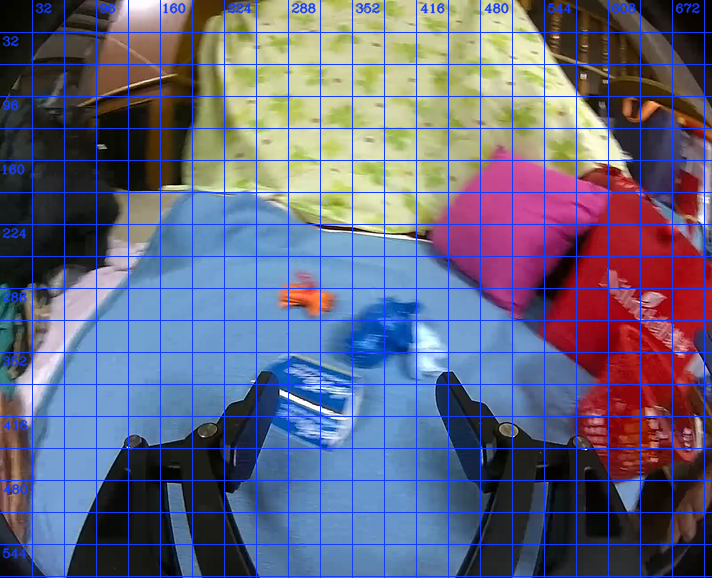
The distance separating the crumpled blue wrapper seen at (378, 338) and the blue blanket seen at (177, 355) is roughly 23 cm.
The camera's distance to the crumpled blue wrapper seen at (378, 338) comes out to 28 cm.
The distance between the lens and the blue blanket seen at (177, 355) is 26 cm.
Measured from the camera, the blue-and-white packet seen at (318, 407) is 21 cm away.
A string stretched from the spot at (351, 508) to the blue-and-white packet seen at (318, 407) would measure 9 cm.
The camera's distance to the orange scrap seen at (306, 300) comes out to 36 cm.
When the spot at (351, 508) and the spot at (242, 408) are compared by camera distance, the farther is the spot at (351, 508).
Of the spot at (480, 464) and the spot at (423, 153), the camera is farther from the spot at (423, 153).
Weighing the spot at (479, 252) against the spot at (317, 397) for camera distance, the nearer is the spot at (317, 397).
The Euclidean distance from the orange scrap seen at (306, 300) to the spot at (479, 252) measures 38 cm.
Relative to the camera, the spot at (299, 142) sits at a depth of 74 cm.
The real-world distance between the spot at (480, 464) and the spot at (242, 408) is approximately 8 cm.
